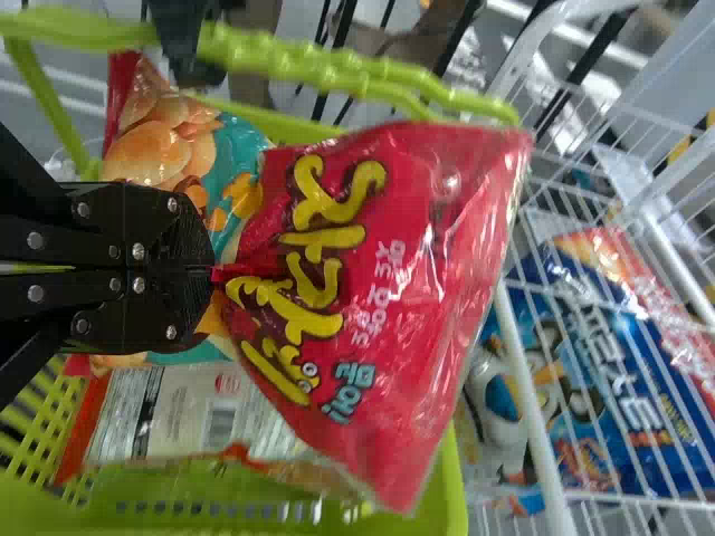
Please report the distance between the lens and the red snack bag seen at <380, 280>. Use centimeters. Just the number.
16.4
Tell me how far into the scene the spot at pixel <504, 440> sits, measured from the camera. Use centimeters. Just the number.
46.3
Nearer to camera: the spot at pixel <496, 303>, or the spot at pixel <666, 317>?
spot at pixel <496, 303>
The spot at pixel <497, 421> is how far from the camera? Use centimeters. Just the number.
47.5
Which is farther away in this picture, the spot at pixel <218, 322> or the spot at pixel <553, 245>?
spot at pixel <553, 245>
Compute the depth of the spot at pixel <278, 362> in camera coordinates. Use centimeters. Just the number.
17.2
